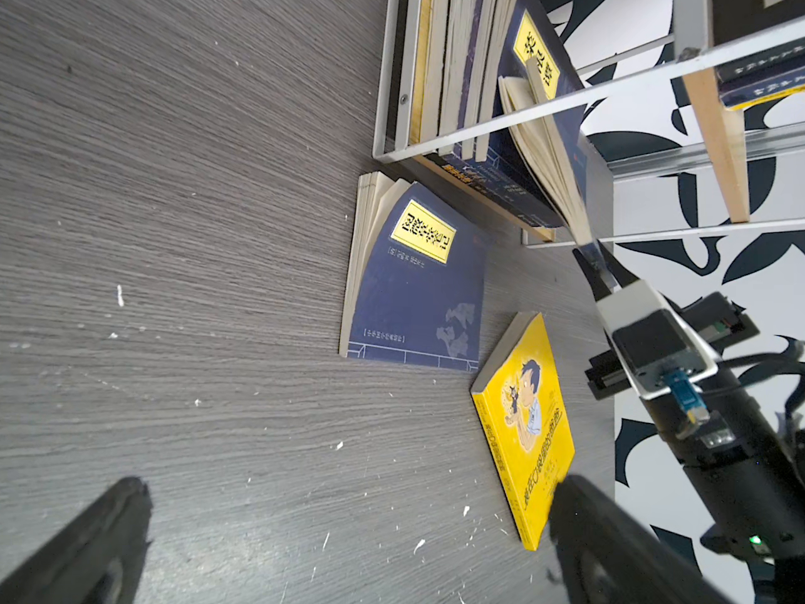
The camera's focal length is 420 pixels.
Horizontal side of the yellow label at (422, 230) where the fingertips appear: left
In the image, the sideways direction toward the yellow book at (514, 390) for the gripper is right.
For the yellow book at (514, 390) versus the yellow label at (422, 230) in the camera frame, the vertical direction is down.
